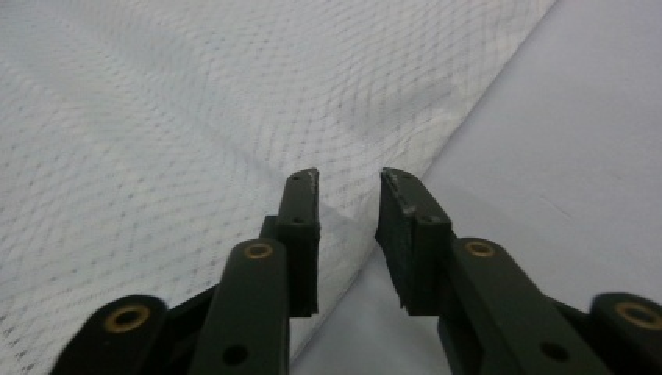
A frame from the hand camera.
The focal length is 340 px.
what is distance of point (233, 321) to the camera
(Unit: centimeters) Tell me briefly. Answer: The range from the camera to point (233, 321) is 5.3 cm.
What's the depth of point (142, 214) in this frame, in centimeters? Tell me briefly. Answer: The z-distance from the camera to point (142, 214) is 13.4 cm.
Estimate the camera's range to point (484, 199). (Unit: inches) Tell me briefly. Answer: The range from the camera to point (484, 199) is 4.8 in.
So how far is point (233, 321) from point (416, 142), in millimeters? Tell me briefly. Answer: A string stretched from point (233, 321) to point (416, 142) would measure 94 mm.
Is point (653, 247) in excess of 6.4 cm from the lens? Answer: Yep
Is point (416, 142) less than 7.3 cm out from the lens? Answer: Nope
